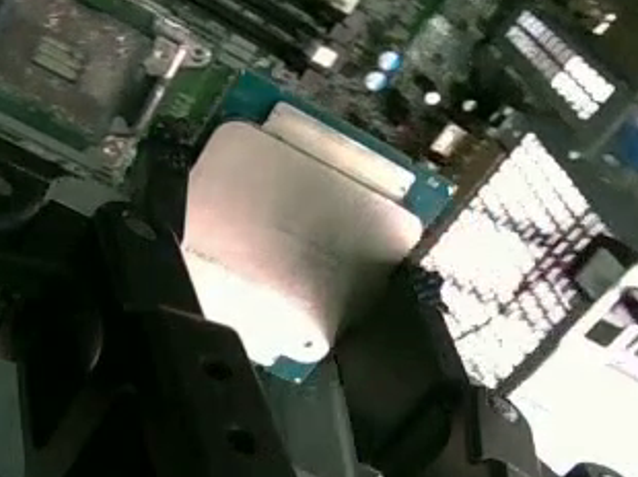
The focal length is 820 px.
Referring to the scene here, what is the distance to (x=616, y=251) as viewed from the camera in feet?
0.745

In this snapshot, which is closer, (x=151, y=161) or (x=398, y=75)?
(x=151, y=161)

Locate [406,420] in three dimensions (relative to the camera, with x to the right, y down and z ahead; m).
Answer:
(0.014, 0.029, 0.131)

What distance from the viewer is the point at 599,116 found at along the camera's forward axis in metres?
0.248

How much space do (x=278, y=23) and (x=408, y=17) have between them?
51 mm

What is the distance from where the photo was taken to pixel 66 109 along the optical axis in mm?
329

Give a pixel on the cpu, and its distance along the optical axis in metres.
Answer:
[289, 227], 0.149 metres

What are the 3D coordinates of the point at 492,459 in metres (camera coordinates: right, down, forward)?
(0.022, 0.028, 0.104)

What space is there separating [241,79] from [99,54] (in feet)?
0.675

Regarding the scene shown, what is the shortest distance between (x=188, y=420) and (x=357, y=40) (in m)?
0.273

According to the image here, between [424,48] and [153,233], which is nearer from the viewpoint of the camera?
[153,233]

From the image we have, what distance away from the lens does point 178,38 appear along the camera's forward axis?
321mm

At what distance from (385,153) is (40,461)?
0.257ft

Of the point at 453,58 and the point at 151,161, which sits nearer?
the point at 151,161

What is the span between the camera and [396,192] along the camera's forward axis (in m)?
0.144

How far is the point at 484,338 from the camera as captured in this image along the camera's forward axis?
0.885ft

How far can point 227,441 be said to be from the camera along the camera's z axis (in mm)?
76

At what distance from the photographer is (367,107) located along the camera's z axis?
1.136ft
